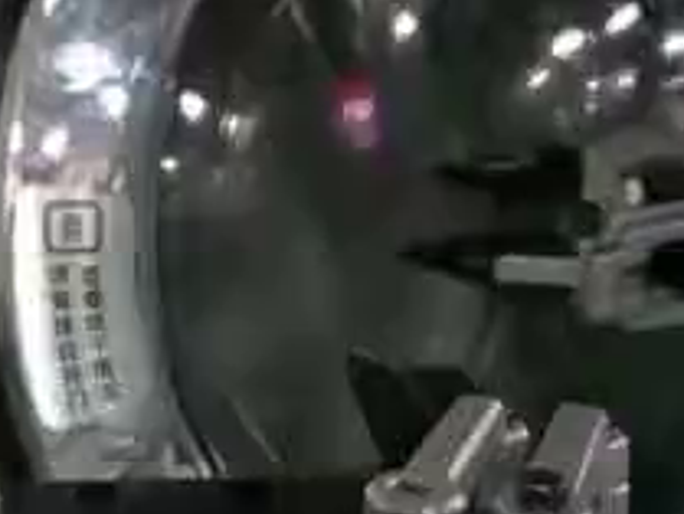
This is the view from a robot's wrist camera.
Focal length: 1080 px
Operator: Guess how far the spot at pixel x=495, y=54 is from the lens. Answer in a sentence.
Robot: The camera sees the spot at pixel x=495, y=54 at a depth of 55.2 cm.
Operator: Say whether the door near x=142, y=76 is located less than 99 cm from the camera that shot this.
Robot: yep
Operator: Depth to the spot at pixel x=211, y=162, please. Answer in a sentence.
Robot: The camera depth at the spot at pixel x=211, y=162 is 49.0 cm.
